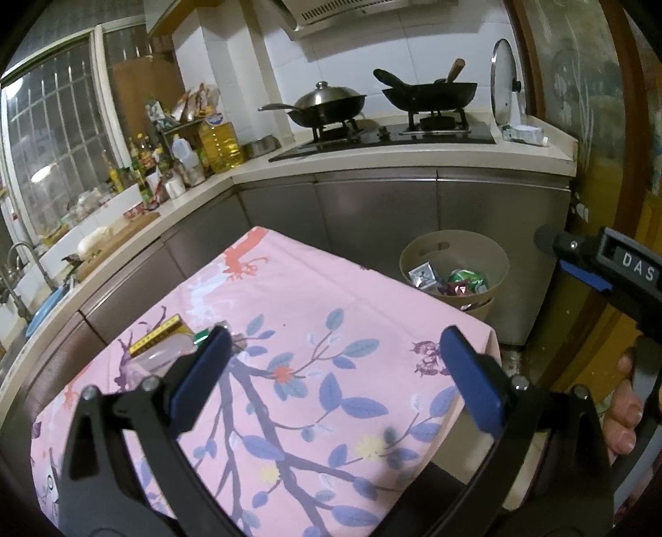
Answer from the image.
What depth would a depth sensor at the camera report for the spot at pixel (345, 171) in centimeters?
About 70.6 cm.

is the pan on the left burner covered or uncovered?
it's covered with a lid.

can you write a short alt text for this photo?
a gripper reaches toward a table with a pink leaf-patterned cloth in a kitchen with a corner counter and a gas stove.

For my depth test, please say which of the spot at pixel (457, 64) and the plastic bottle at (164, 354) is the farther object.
The spot at pixel (457, 64).

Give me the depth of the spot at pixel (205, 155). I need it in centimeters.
About 106.0 cm.

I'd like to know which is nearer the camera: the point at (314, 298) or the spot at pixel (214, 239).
The point at (314, 298).

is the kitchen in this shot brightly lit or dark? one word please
bright

